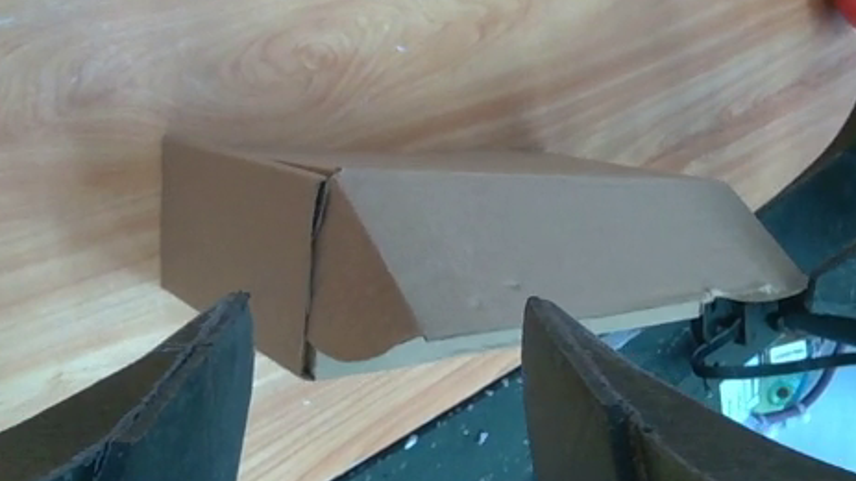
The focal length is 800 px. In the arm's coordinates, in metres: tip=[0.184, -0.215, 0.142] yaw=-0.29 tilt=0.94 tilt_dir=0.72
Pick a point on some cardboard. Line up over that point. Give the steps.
Cardboard: at (392, 250)
Going straight down, the gripper lands at: (134, 219)
Offset right in the image: about 0.020 m
Offset up in the image: about 0.006 m (measured parallel to the ground, though from here the point appears below the landing spot)
Image right, in the arm's axes = (cos(yaw), sin(yaw)) = (cos(-0.29), sin(-0.29)) = (0.958, -0.286)
Image up, in the arm's axes = (-sin(yaw), cos(yaw)) = (0.286, 0.958)
Move = offset right * image right + offset up * image up = 0.020 * (0.958, -0.286) + 0.006 * (0.286, 0.958) = (0.021, 0.000) m
Goal = tip + move = (0.184, -0.215) + (0.021, 0.000) = (0.205, -0.215) m
Distance to move = sqrt(0.021^2 + 0.000^2) = 0.021 m
Already lined up (within 0.02 m)? 0.021 >= 0.02, so no
